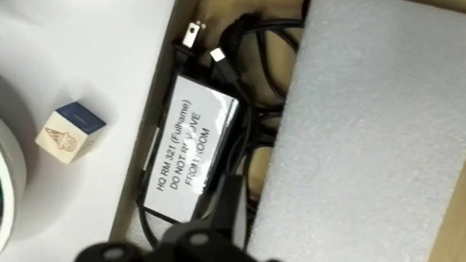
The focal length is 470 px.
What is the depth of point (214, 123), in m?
0.312
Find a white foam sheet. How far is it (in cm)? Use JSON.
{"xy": [381, 132], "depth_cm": 28.0}
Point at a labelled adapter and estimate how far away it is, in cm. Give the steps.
Location: (190, 151)
Opposite edges: (163, 117), (229, 132)
Span in pixels = √((229 − 163)² + (132 − 117)²) = 68 px
Actual span ≈ 4.6 cm
Distance from the camera = focal length × actual span / span in pixels = 470 × 4.6 / 68 = 31.8 cm
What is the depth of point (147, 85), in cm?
35.4
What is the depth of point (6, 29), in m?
0.351
